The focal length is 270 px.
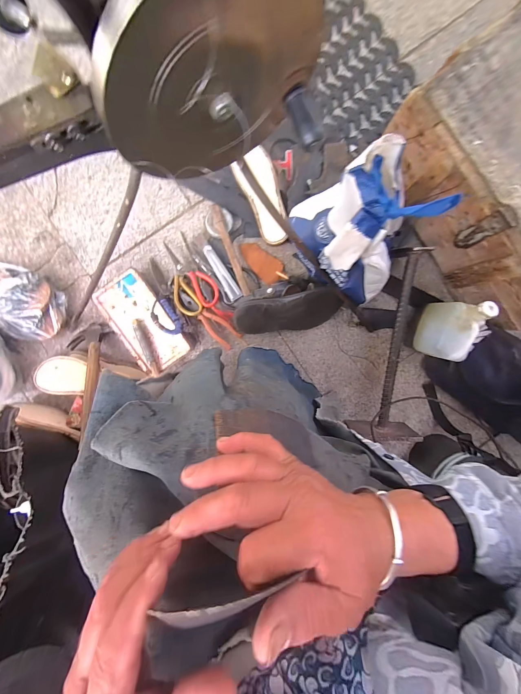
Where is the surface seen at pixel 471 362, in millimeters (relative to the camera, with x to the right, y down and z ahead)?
(456, 34, 589)

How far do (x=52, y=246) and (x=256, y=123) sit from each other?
61.1 cm

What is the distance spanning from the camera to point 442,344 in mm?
529

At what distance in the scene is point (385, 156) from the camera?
1.276 feet

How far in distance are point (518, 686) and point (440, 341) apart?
498 mm

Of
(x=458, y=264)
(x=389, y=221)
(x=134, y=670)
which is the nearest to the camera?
(x=134, y=670)

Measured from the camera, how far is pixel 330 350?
0.658m

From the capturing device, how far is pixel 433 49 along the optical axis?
601mm

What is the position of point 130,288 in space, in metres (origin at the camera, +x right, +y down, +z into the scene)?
(-0.284, -0.128, 0.594)

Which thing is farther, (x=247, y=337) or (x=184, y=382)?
(x=247, y=337)

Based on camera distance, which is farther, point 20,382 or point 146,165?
point 20,382

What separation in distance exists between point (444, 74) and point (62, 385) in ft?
2.914

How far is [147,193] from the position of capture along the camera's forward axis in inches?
24.61

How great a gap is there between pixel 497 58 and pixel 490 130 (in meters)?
0.099

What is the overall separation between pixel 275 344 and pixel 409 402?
0.361 m

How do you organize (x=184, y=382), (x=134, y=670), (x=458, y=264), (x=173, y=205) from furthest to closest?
1. (x=173, y=205)
2. (x=458, y=264)
3. (x=184, y=382)
4. (x=134, y=670)

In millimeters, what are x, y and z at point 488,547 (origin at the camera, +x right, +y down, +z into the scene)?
(163, 143, 194)

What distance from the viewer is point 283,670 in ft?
0.692

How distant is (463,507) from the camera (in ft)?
0.674

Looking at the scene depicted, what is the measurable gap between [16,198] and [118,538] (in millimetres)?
770

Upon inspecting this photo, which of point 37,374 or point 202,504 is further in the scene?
point 37,374

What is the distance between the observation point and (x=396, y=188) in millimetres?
397

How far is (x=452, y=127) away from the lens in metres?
0.408
